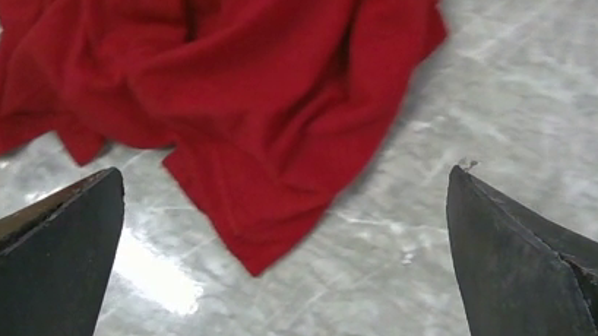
> left/right distance from the fingertips to the cloth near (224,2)
[a] right by 4.1 centimeters
[b] left by 4.1 centimeters
b
